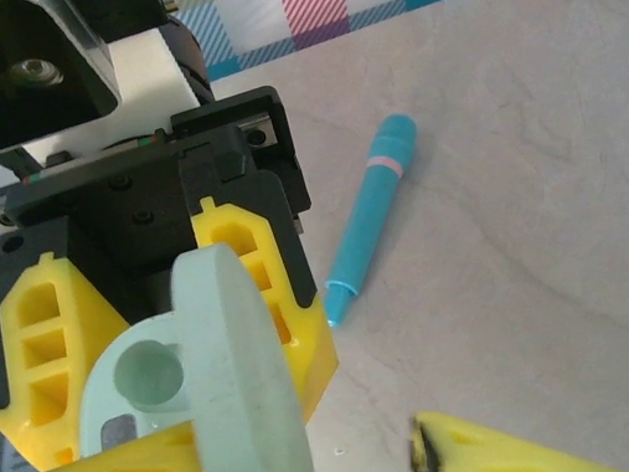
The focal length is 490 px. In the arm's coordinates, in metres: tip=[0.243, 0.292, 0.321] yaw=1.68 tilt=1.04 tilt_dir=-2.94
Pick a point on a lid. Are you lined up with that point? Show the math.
Lid: at (242, 383)
Where the gripper would land if lowered straight down: (324, 437)
Error right in the image: about -0.008 m
Error up in the image: about 0.002 m
Image right, in the arm's axes = (cos(yaw), sin(yaw)) = (cos(1.68), sin(1.68)) = (-0.109, 0.994)
Image up, in the arm's axes = (-sin(yaw), cos(yaw)) = (-0.994, -0.109)
Move = error right * image right + error up * image up = -0.008 * (-0.109, 0.994) + 0.002 * (-0.994, -0.109) = (-0.001, -0.008) m
New position = tip + move = (0.243, 0.292) + (-0.001, -0.008) = (0.242, 0.284) m
Length of the move = sqrt((-0.001)^2 + (-0.008)^2) = 0.008 m
Lined up (within 0.02 m)? 0.008 < 0.02, so yes
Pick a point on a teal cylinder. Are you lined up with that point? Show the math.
Teal cylinder: at (370, 217)
Where the gripper would land if lowered straight down: (324, 437)
Error right in the image: about 0.004 m
Error up in the image: about 0.259 m
Image right, in the arm's axes = (cos(yaw), sin(yaw)) = (cos(1.68), sin(1.68)) = (-0.109, 0.994)
Image up, in the arm's axes = (-sin(yaw), cos(yaw)) = (-0.994, -0.109)
Move = error right * image right + error up * image up = 0.004 * (-0.109, 0.994) + 0.259 * (-0.994, -0.109) = (-0.258, -0.024) m
New position = tip + move = (0.243, 0.292) + (-0.258, -0.024) = (-0.015, 0.268) m
Length of the move = sqrt((-0.258)^2 + (-0.024)^2) = 0.259 m
Lined up (within 0.02 m)? 0.259 >= 0.02, so no
